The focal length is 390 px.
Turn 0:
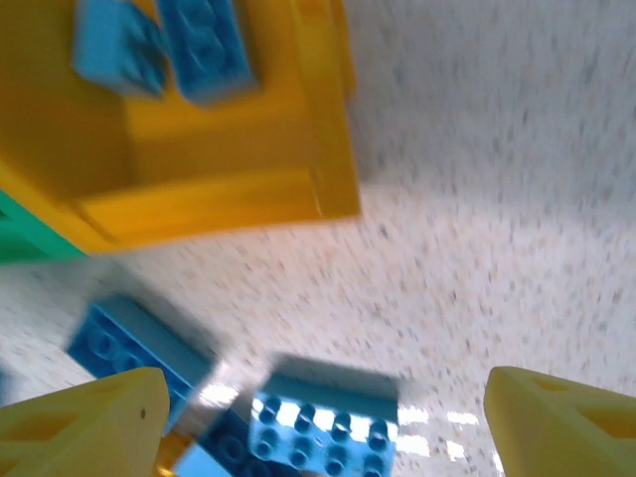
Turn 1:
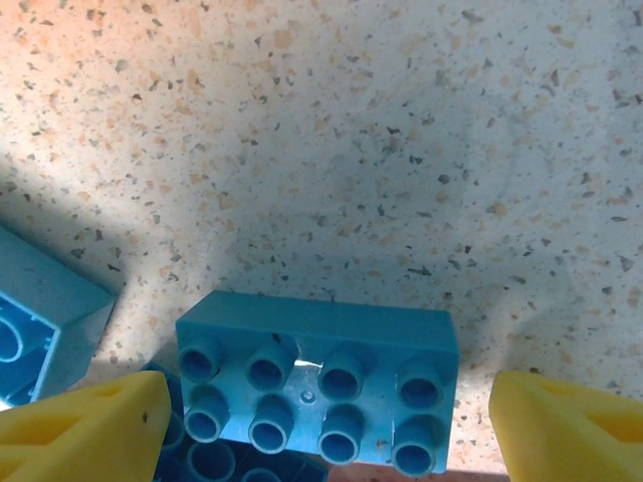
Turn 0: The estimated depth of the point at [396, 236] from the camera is seventeen centimetres.
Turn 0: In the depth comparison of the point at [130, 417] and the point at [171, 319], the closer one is the point at [130, 417].
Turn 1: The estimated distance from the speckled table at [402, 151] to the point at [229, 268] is five centimetres.
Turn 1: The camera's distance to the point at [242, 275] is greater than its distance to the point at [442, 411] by two centimetres.
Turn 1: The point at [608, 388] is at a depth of nine centimetres.
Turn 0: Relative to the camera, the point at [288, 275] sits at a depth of nineteen centimetres.
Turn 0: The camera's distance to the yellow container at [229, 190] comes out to fourteen centimetres.
